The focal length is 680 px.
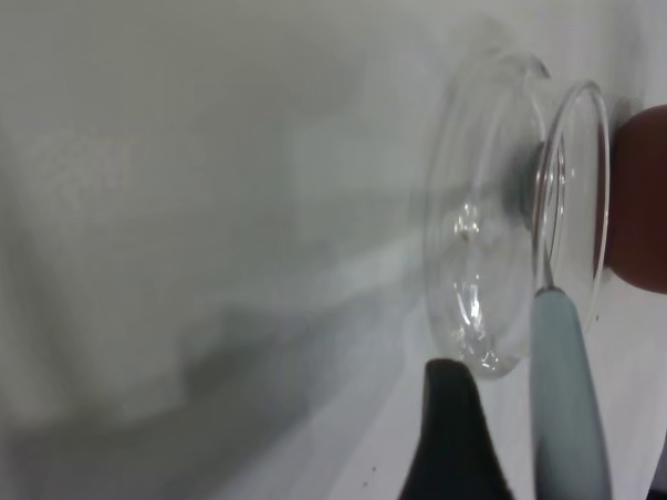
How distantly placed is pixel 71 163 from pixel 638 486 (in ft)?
2.19

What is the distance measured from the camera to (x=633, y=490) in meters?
0.60

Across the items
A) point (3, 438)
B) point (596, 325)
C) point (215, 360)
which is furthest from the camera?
point (596, 325)

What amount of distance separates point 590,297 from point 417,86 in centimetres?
21.2

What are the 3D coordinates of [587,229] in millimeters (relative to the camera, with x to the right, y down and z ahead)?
(113, -9, 302)

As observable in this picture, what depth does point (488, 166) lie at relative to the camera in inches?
7.65

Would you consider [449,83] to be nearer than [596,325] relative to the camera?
Yes

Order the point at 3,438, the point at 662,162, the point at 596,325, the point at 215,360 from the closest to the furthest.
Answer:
the point at 3,438
the point at 215,360
the point at 662,162
the point at 596,325

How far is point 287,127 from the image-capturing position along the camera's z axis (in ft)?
0.38

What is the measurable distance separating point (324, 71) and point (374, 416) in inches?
3.05

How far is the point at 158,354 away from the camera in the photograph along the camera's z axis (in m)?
0.10

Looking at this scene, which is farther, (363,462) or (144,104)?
(363,462)

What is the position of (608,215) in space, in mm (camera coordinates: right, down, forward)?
(129, -16, 319)

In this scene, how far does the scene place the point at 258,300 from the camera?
0.11m

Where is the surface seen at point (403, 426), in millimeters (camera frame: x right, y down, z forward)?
(17, 44, 168)

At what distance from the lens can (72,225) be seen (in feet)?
0.27

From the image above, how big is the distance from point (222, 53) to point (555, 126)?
0.17 meters

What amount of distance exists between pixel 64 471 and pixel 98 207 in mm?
33

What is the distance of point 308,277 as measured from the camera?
0.411 feet

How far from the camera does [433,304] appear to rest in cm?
17.4

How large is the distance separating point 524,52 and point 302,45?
0.12m

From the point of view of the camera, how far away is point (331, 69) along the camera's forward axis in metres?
0.12
